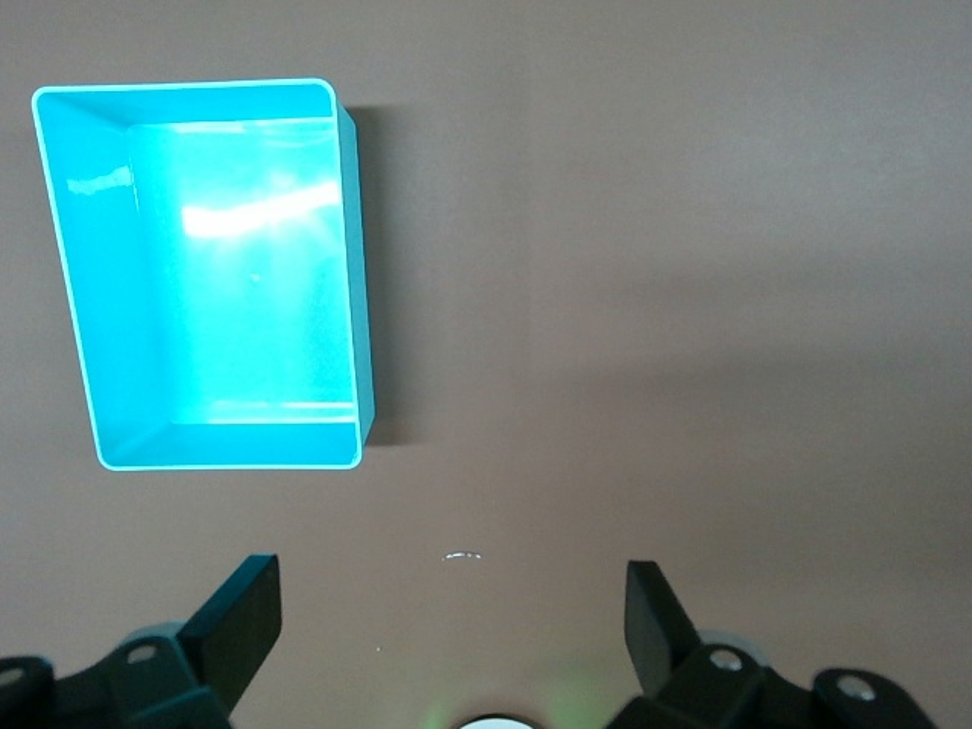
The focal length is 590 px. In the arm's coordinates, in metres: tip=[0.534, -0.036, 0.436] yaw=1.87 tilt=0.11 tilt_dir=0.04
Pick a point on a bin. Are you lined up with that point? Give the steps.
Bin: at (356, 274)
Going straight down, the gripper lands at: (492, 349)
Offset right in the picture ~ -0.122 m
Offset up in the picture ~ 0.079 m
Picture right, in the arm's axes = (cos(yaw), sin(yaw)) = (cos(1.87), sin(1.87)) = (-0.295, 0.956)
Picture up, in the arm's axes = (-sin(yaw), cos(yaw)) = (-0.956, -0.295)
Move = offset right * picture right + offset up * picture up = -0.122 * (-0.295, 0.956) + 0.079 * (-0.956, -0.295) = (-0.040, -0.140) m
New position = tip + move = (0.534, -0.036) + (-0.040, -0.140) = (0.494, -0.176) m
Length of the move = sqrt((-0.040)**2 + (-0.140)**2) = 0.146 m
Lined up (within 0.02 m)? 0.146 >= 0.02, so no
